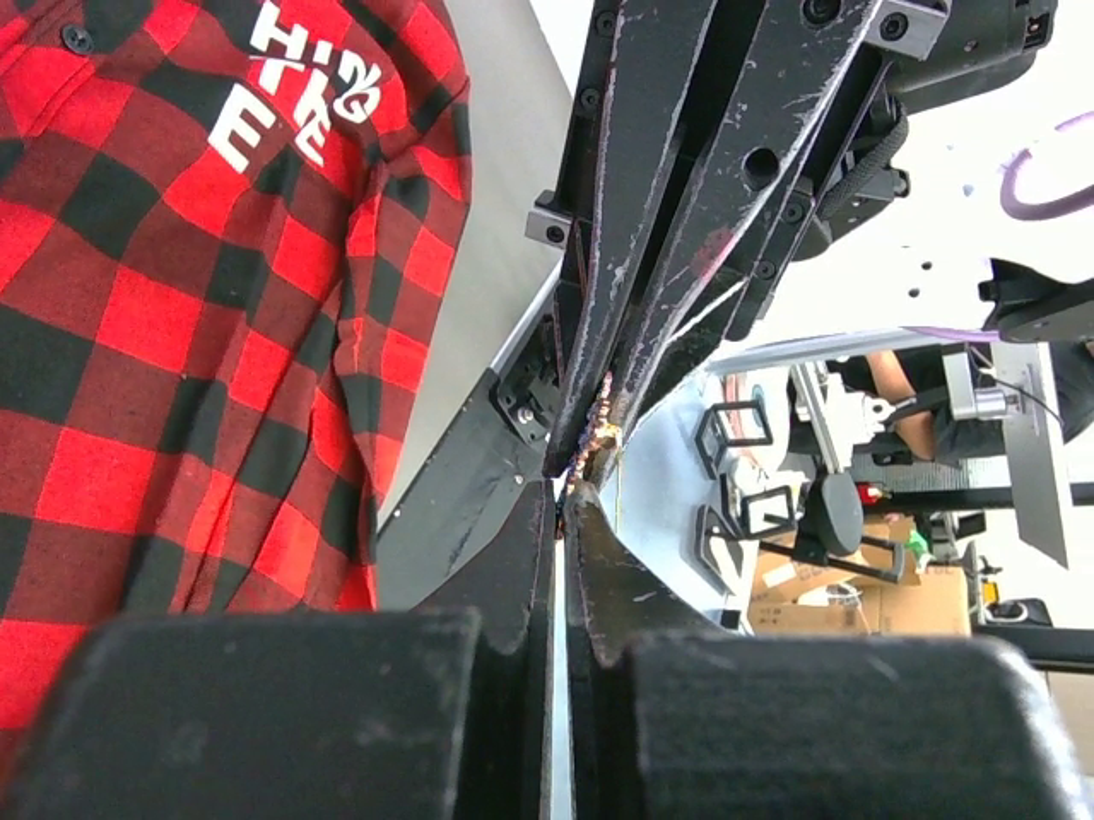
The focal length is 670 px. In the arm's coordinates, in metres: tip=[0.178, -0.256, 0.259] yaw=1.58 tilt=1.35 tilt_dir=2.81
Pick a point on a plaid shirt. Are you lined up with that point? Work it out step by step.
Plaid shirt: pixel (236, 175)
Going straight down, the gripper lands at: (97, 549)
Error right in the picture: about 0.021 m
Error up in the picture: about 0.193 m
Picture right, in the arm's axes = (cos(yaw), sin(yaw)) = (cos(1.58), sin(1.58)) = (-0.009, 1.000)
Picture up, in the arm's axes = (-sin(yaw), cos(yaw)) = (-1.000, -0.009)
Move = error right * picture right + error up * picture up = 0.021 * (-0.009, 1.000) + 0.193 * (-1.000, -0.009) = (-0.193, 0.019) m
New position = tip + move = (0.178, -0.256) + (-0.193, 0.019) = (-0.015, -0.237) m
Distance to move = sqrt((-0.193)^2 + 0.019^2) = 0.194 m
Lined up (within 0.02 m)? 0.194 >= 0.02, so no
